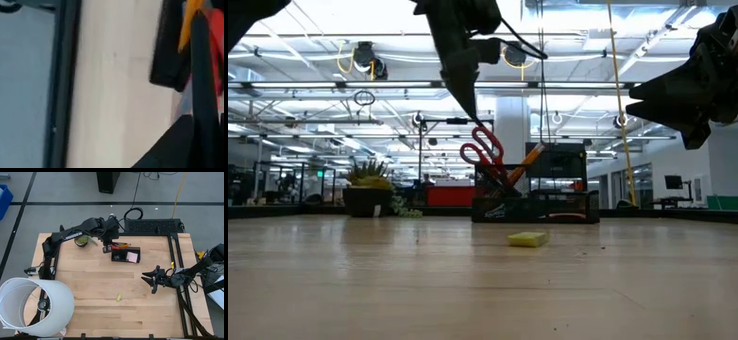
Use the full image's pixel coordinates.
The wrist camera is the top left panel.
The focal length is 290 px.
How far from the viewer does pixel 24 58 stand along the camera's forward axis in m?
1.36

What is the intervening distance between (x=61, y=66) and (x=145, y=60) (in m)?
0.09

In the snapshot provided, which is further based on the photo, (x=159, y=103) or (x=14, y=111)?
(x=14, y=111)

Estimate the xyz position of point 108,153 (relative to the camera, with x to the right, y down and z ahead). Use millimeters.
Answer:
(-2, 76, 332)

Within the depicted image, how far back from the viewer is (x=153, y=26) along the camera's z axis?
30.7 cm

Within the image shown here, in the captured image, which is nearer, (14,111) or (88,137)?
(88,137)

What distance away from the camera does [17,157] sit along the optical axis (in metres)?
1.37

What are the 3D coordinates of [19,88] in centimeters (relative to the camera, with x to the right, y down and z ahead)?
(-38.7, 1.5, 138.2)

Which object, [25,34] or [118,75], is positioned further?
[25,34]

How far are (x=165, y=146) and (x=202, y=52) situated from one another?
0.194 ft

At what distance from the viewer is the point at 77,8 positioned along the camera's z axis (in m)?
0.34

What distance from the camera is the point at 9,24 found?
4.586ft

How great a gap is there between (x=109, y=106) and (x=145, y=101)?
0.04m

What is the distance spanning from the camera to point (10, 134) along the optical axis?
4.609 feet

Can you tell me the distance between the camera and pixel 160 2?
0.30 metres

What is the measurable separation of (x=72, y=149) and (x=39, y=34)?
1.01 m

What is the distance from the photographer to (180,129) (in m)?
0.09
